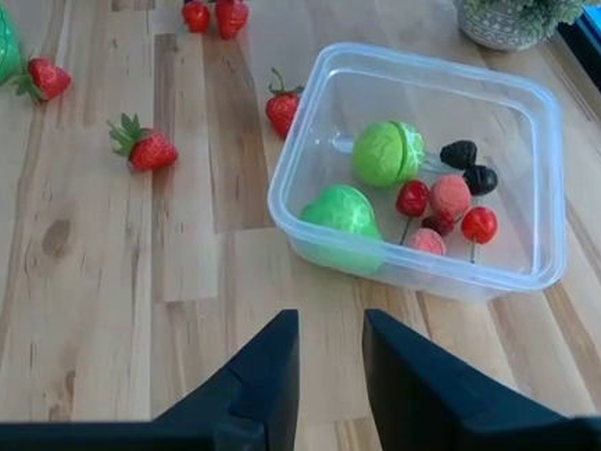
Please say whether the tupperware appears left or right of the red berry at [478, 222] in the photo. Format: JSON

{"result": "left"}

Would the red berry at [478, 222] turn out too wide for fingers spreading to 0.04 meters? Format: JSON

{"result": false}

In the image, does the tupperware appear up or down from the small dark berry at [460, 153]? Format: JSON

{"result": "up"}

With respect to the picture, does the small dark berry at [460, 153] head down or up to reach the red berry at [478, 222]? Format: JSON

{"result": "down"}

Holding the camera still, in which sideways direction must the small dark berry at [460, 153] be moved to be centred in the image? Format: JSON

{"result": "left"}

